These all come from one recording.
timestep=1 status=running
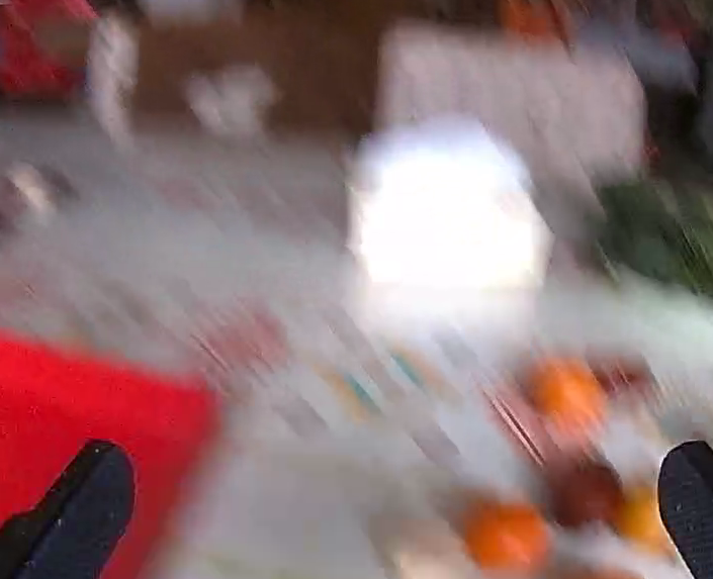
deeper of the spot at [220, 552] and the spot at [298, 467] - the spot at [298, 467]
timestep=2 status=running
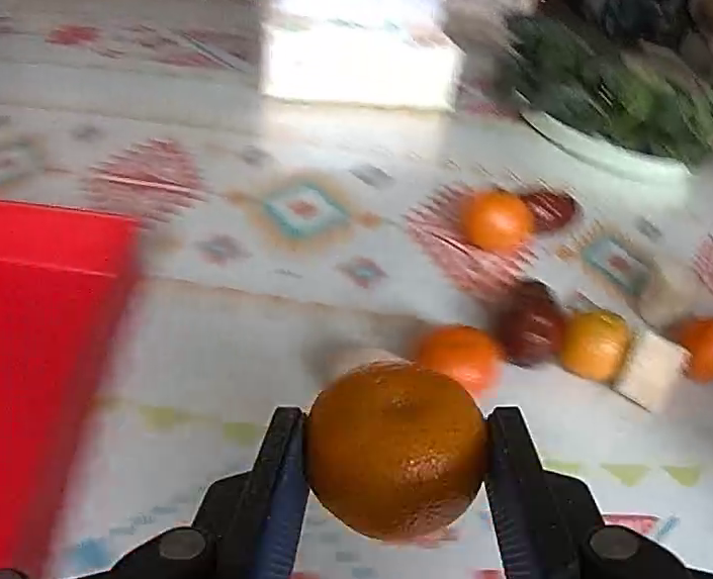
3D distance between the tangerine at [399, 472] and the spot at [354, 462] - 8 mm
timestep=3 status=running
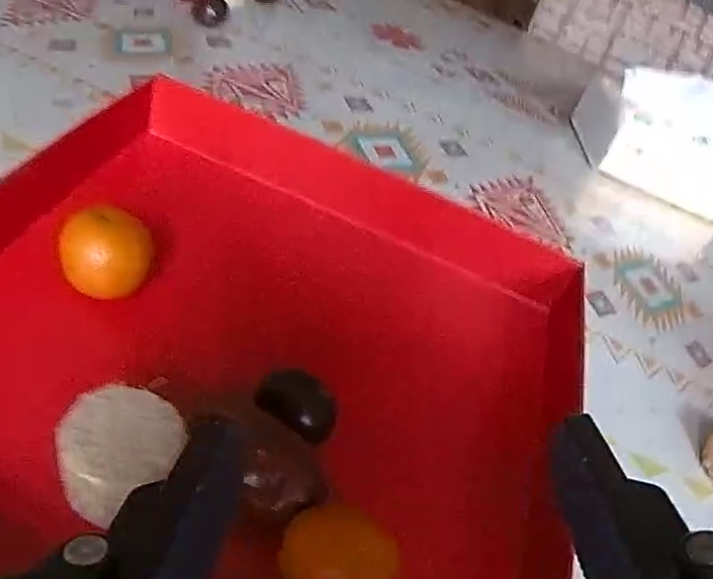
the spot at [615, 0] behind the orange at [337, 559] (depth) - 686 mm
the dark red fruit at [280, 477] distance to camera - 170 mm
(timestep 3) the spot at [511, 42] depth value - 649 mm
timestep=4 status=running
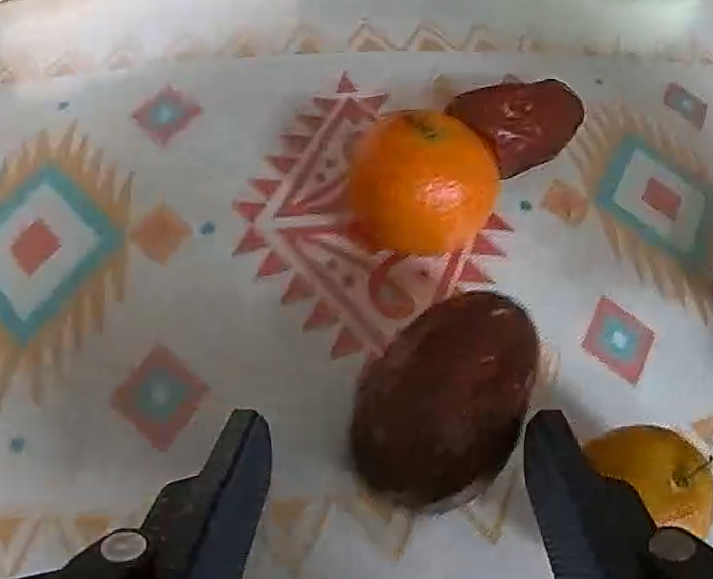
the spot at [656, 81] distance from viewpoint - 211 mm
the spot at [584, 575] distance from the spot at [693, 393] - 95 mm
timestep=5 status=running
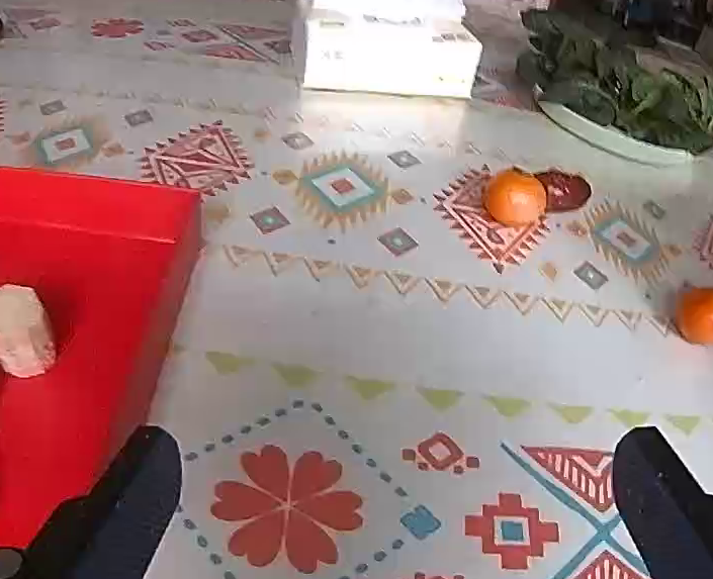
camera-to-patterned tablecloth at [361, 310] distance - 299 mm
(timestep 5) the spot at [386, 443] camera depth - 245 mm
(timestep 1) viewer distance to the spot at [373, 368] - 366 mm
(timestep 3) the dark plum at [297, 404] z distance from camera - 195 mm
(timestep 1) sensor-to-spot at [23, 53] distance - 2427 mm
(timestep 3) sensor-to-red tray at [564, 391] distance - 240 mm
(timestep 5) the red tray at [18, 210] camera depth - 297 mm
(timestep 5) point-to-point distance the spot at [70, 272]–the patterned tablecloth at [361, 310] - 146 mm
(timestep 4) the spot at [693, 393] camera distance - 145 mm
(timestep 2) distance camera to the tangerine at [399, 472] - 103 mm
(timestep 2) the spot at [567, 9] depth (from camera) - 3692 mm
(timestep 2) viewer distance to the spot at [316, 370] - 255 mm
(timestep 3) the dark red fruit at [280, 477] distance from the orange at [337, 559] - 30 mm
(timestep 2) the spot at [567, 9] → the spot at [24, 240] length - 4197 mm
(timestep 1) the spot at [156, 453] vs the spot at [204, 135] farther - the spot at [204, 135]
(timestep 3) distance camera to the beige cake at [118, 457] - 153 mm
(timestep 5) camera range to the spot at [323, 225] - 344 mm
